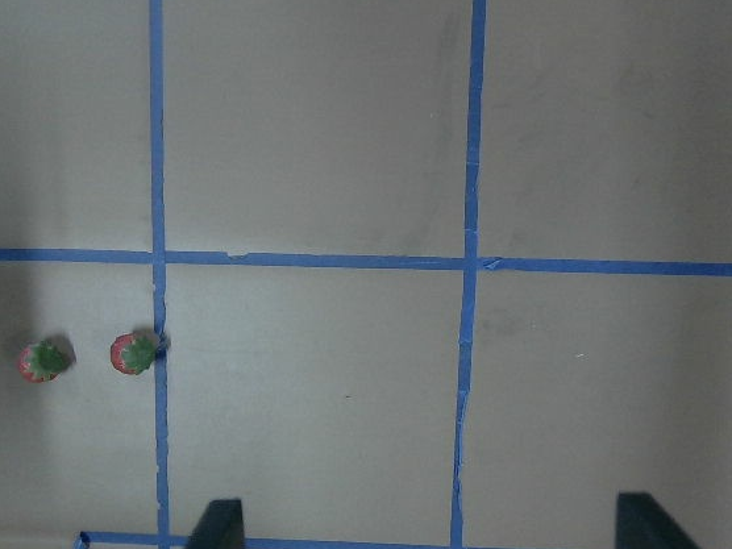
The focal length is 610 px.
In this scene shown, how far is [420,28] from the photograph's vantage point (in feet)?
1.496

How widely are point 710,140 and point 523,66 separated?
15.0 cm

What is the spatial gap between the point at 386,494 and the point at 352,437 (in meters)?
0.055

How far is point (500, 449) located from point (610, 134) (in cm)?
25.6

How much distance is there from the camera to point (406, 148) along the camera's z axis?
464 mm

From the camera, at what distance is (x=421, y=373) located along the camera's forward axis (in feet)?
1.573

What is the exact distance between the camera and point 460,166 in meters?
0.463

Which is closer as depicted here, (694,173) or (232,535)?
(232,535)

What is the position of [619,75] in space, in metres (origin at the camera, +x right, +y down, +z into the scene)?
(0.187, -0.147, 0.451)

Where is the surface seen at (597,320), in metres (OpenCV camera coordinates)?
(0.179, 0.036, 0.468)

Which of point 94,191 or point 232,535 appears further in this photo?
point 94,191

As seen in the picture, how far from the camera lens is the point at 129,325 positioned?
0.490 meters

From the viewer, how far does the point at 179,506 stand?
50.1 centimetres

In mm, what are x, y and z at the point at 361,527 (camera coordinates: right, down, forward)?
(-4, 207, 494)

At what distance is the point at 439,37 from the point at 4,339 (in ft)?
1.365

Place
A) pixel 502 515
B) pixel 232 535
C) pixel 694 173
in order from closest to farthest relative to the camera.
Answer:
pixel 232 535 → pixel 694 173 → pixel 502 515

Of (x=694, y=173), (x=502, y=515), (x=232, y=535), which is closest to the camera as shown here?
(x=232, y=535)

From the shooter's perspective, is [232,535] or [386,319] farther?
[386,319]

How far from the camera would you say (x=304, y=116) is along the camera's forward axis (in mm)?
467

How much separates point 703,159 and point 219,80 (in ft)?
1.208

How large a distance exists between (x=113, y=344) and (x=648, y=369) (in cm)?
41.2

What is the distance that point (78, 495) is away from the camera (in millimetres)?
506

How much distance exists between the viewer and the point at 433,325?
476 millimetres
